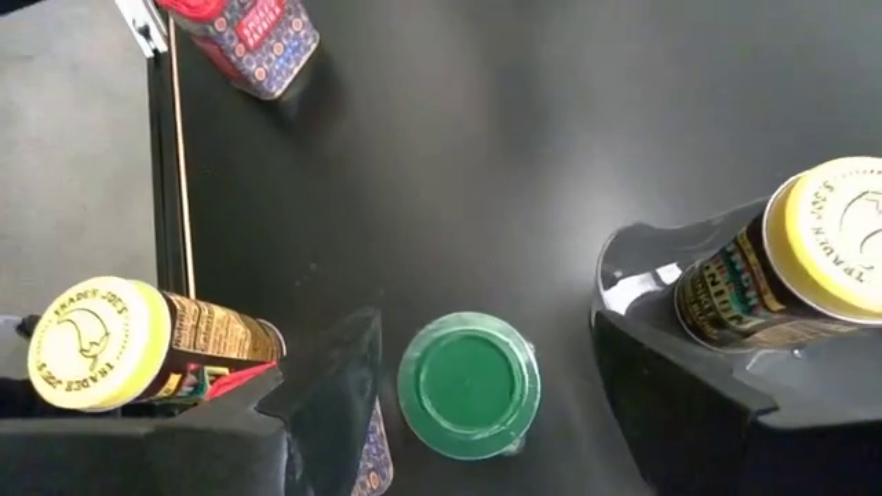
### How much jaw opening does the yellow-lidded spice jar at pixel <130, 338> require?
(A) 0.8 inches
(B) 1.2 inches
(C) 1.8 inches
C

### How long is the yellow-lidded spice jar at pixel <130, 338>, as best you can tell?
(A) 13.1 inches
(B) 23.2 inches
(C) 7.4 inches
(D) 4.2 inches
D

